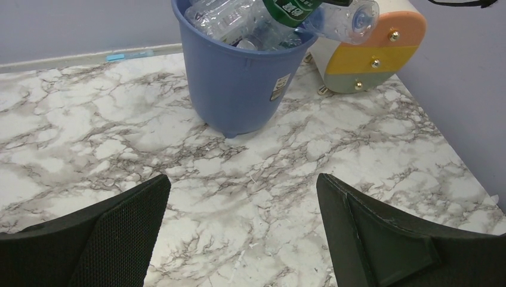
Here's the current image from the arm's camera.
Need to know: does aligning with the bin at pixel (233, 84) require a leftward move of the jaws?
yes
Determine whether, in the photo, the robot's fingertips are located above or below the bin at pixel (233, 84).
below
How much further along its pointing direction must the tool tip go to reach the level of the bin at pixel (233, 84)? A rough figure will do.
approx. 27 centimeters
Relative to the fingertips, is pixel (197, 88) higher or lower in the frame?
higher
